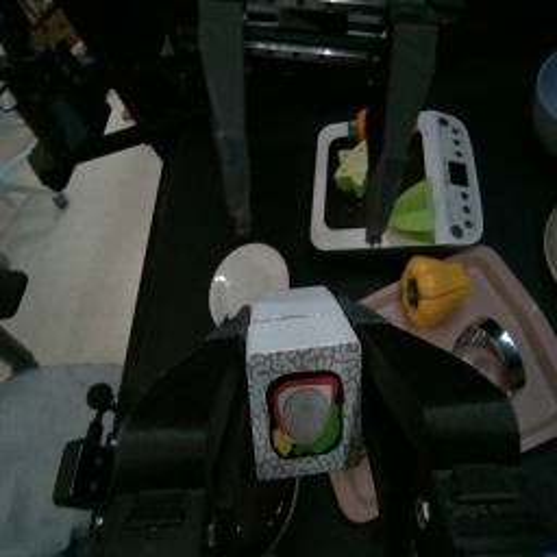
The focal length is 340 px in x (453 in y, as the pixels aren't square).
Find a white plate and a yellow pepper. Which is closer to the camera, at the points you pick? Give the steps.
White plate: at (246, 279), depth ≈ 43.2 cm
Yellow pepper: at (434, 283), depth ≈ 32.3 cm
Depths: 32.3 < 43.2
Answer: yellow pepper
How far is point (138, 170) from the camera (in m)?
1.651
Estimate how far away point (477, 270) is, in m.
0.358
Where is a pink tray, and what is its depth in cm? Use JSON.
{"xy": [518, 327], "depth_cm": 32.6}
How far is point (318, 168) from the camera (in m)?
0.448
